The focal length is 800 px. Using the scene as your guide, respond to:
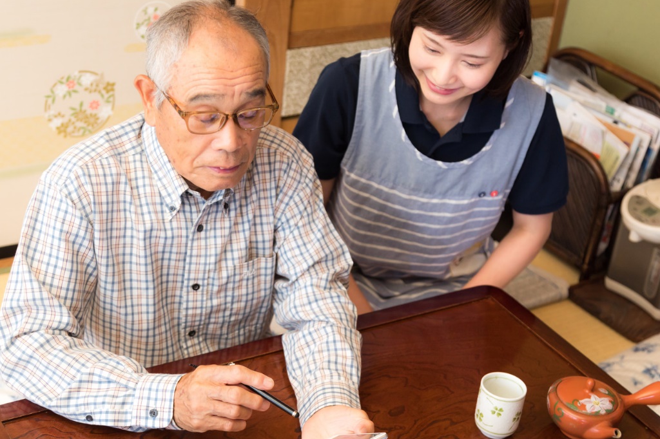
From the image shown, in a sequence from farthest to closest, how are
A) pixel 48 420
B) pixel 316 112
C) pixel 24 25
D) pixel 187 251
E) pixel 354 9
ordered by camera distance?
pixel 354 9
pixel 24 25
pixel 316 112
pixel 187 251
pixel 48 420

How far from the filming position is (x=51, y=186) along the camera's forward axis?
55.6 inches

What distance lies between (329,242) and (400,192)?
1.54 ft

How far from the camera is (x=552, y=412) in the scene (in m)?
1.38

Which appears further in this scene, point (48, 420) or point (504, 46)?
point (504, 46)

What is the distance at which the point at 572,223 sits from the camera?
3.23m

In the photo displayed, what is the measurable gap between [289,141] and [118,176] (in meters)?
0.39

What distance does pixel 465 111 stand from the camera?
1951 millimetres

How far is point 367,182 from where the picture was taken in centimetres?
207

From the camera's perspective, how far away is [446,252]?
220 centimetres

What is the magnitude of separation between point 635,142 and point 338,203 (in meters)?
1.48

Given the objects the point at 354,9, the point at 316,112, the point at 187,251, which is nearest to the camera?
the point at 187,251

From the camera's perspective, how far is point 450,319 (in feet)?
5.45

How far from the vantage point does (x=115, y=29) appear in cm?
284

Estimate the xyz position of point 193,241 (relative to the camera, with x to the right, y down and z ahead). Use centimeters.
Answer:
(-27, 4, 156)

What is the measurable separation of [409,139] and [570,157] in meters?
1.37

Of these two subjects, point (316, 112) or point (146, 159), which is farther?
point (316, 112)

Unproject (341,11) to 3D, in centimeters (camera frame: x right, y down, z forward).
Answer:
(5, -84, 321)

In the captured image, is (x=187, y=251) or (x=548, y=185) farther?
(x=548, y=185)

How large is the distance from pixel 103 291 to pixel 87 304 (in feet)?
0.15

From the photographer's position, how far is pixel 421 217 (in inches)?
82.6

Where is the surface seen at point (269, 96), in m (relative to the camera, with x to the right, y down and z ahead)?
(-0.12, -0.25, 1.63)

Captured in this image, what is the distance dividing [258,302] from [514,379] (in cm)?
56
